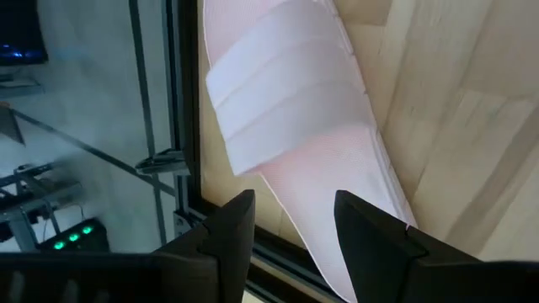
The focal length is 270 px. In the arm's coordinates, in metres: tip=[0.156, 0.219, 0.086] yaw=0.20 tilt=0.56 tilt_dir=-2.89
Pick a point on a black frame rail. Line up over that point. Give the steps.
Black frame rail: pixel (173, 126)
Where the gripper would land: (351, 148)
Offset right in the image: about -0.173 m
Offset up in the image: about -0.012 m, after correcting for the viewing angle (in raw pixels, the point is above the landing spot)
Image right, in the arm's axes = (cos(yaw), sin(yaw)) = (cos(0.20), sin(0.20)) = (0.980, 0.199)
Image up, in the arm's axes = (-sin(yaw), cos(yaw)) = (-0.199, 0.980)
Move = offset right * image right + offset up * image up = -0.173 * (0.980, 0.199) + (-0.012) * (-0.199, 0.980) = (-0.167, -0.046) m
New position = tip + move = (0.156, 0.219) + (-0.167, -0.046) = (-0.011, 0.173) m
Length of the move = sqrt((-0.167)^2 + (-0.046)^2) = 0.173 m
Lined up to begin with (within 0.02 m)? 0.173 >= 0.02, so no
